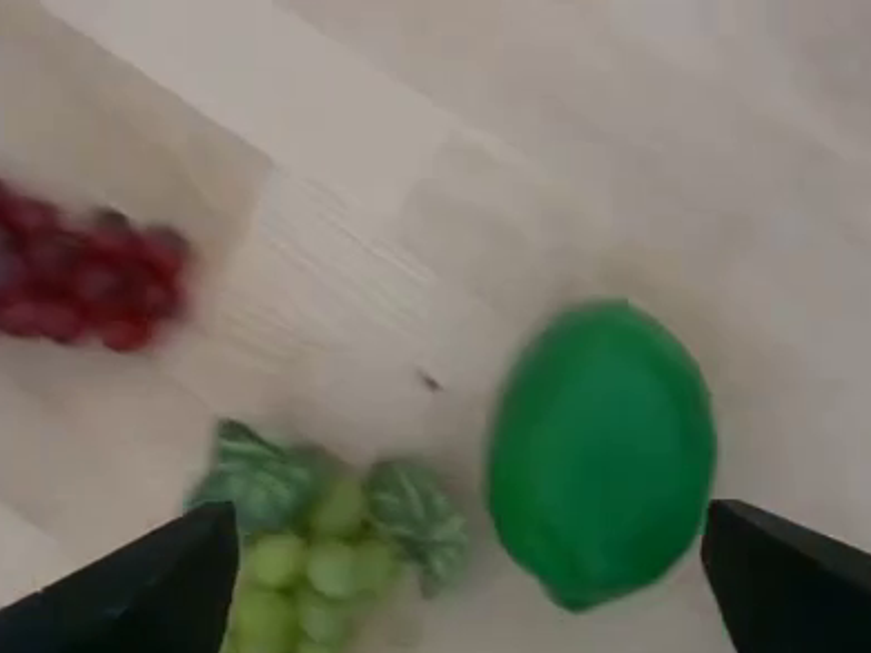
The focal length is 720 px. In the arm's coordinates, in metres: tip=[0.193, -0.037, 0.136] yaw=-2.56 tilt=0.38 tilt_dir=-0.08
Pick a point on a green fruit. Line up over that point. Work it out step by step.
Green fruit: at (602, 457)
Going straight down, the gripper lands at: (539, 434)
Offset right in the picture ~ 0.018 m
Offset up in the picture ~ -0.004 m
Picture right, in the arm's axes = (cos(yaw), sin(yaw)) = (cos(-2.56), sin(-2.56)) = (-0.836, -0.549)
Picture up, in the arm's axes = (-sin(yaw), cos(yaw)) = (0.549, -0.836)
Move = offset right * picture right + offset up * picture up = 0.018 * (-0.836, -0.549) + (-0.004) * (0.549, -0.836) = (-0.017, -0.007) m
Target = tip + move = (0.193, -0.037) + (-0.017, -0.007) = (0.176, -0.044) m
Distance to move = sqrt((-0.017)**2 + (-0.007)**2) = 0.018 m
Lined up before moving (within 0.02 m)? 0.018 < 0.02, so yes
